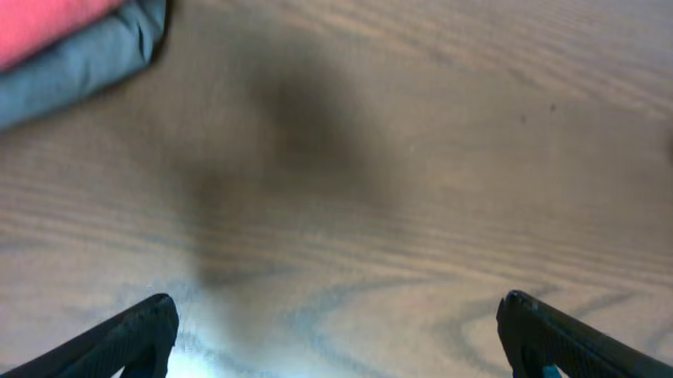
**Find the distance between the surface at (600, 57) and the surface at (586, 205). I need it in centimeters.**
16.1 centimeters

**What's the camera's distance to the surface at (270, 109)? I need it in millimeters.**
245 millimeters

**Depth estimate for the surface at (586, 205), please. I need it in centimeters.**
30.4 centimeters

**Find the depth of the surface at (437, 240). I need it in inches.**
10.2 inches

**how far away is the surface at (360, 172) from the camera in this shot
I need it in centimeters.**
25.4 centimeters

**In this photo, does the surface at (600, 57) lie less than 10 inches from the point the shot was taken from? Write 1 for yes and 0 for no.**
0

